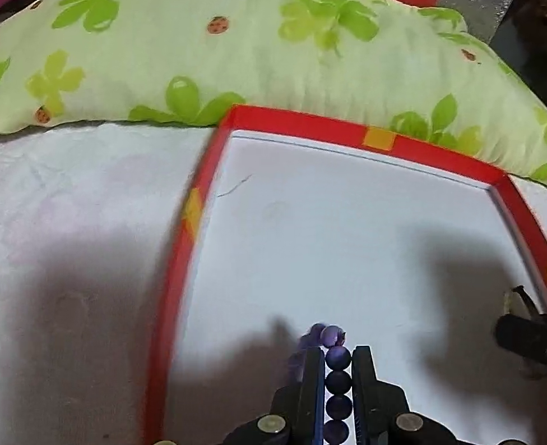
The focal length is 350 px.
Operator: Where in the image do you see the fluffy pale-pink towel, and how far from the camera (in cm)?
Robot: Fluffy pale-pink towel not found
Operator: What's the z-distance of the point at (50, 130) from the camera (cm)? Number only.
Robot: 27.4
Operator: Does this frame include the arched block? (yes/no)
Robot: No
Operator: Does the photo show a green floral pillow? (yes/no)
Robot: Yes
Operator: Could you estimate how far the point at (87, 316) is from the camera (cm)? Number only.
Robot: 15.7
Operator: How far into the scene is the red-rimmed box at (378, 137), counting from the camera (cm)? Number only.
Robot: 27.9
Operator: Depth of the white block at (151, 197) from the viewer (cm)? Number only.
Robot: Not in the image
